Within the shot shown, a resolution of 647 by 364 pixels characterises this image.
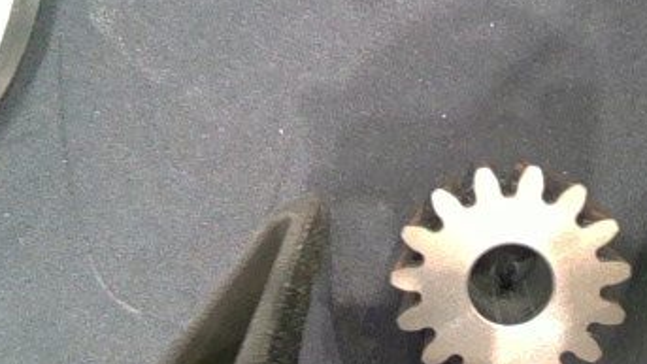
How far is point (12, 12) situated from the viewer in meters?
0.134

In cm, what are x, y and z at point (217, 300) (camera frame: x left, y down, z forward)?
(1.5, 1.8, 9.5)

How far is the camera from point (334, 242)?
13.3 centimetres

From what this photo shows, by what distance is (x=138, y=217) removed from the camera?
142mm

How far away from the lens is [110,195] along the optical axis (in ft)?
0.468

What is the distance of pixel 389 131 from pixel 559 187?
0.037m

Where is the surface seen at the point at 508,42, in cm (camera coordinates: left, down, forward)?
(-3.7, -2.8, 12.0)

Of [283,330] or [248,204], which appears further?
[248,204]

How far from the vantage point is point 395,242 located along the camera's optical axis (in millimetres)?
129

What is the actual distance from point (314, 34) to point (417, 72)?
2.2 centimetres

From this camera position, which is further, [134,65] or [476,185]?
[134,65]

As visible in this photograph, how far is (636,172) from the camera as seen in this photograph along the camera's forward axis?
0.116 m

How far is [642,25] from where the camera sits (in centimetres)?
11.4

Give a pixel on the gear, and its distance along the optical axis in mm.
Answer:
[510, 278], 117 mm

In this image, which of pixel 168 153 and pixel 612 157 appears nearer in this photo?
pixel 612 157

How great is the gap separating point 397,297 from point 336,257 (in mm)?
16

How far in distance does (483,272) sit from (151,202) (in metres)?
0.073

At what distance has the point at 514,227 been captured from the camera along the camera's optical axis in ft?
0.343
